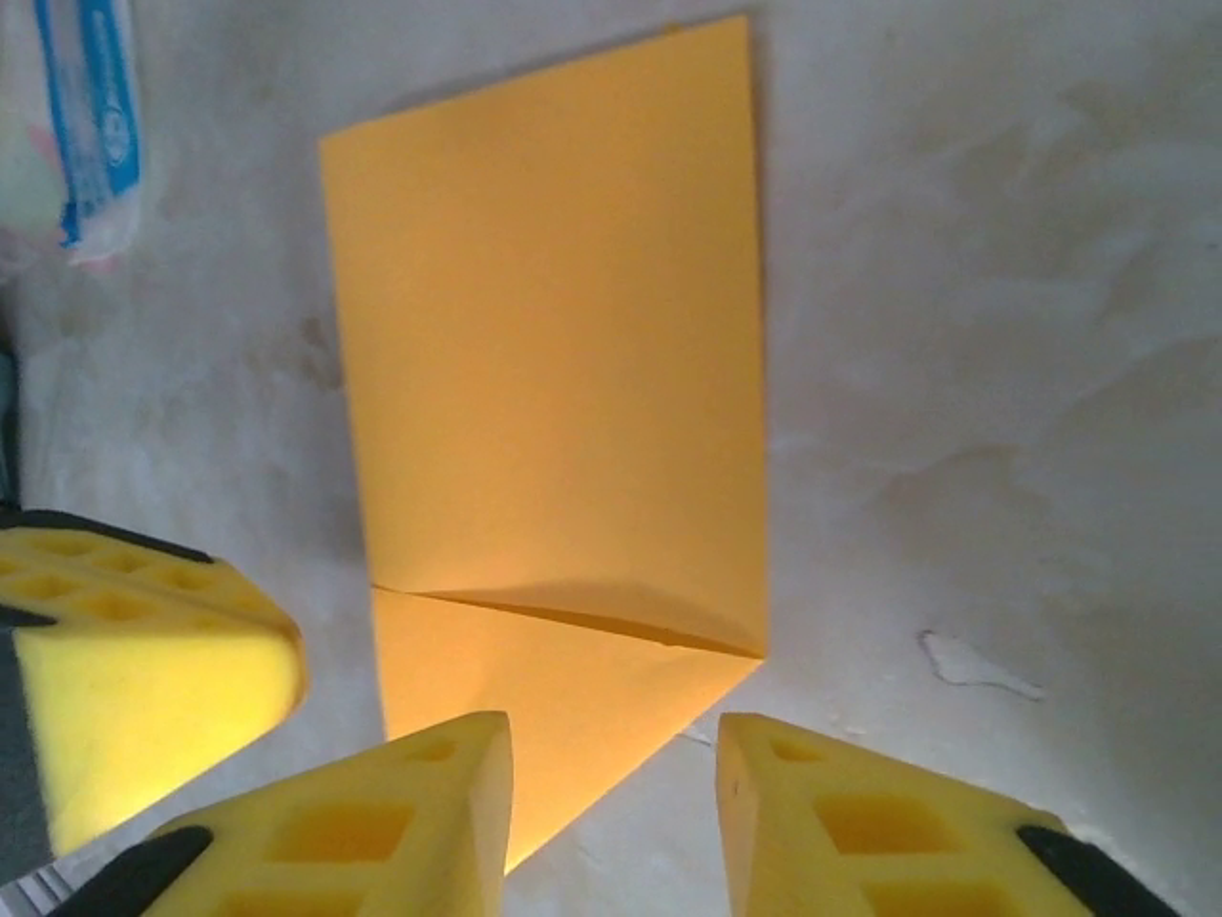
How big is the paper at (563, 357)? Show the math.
True size ≈ 13.9 cm
Edge pixels: (532, 75), (611, 785)
Apparent size = sqrt((611 - 532)^2 + (785 - 75)^2) = 714 px
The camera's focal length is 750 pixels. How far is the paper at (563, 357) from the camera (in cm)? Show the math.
Distance from the camera = focal length * true size / apparent size = 750 * 13.9 / 714 = 14.6 cm
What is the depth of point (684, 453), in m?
0.130
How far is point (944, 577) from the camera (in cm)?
10.6
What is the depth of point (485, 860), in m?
0.078
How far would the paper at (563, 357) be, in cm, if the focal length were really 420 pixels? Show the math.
Distance from the camera = focal length * true size / apparent size = 420 * 13.9 / 714 = 8.2 cm
